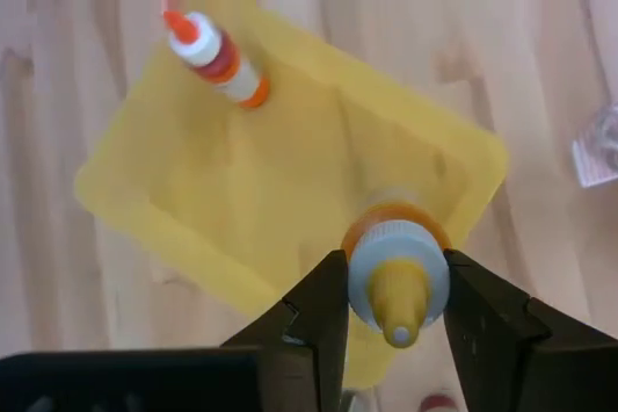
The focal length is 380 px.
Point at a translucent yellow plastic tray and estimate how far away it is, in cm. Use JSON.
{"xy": [234, 186], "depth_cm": 32.2}
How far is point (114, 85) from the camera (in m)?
0.339
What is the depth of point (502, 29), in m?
0.310
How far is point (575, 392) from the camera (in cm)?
5.2
